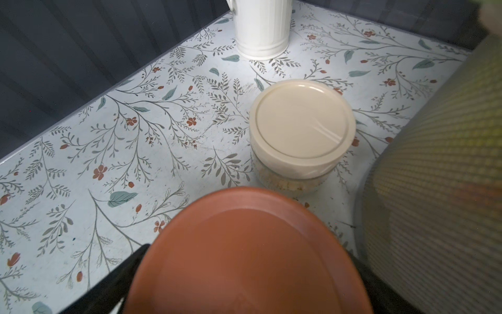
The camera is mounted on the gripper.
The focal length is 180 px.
planar gripper move to the cream lid	right by 4 centimeters and up by 5 centimeters
axial distance tip to the cream lid	7 centimeters
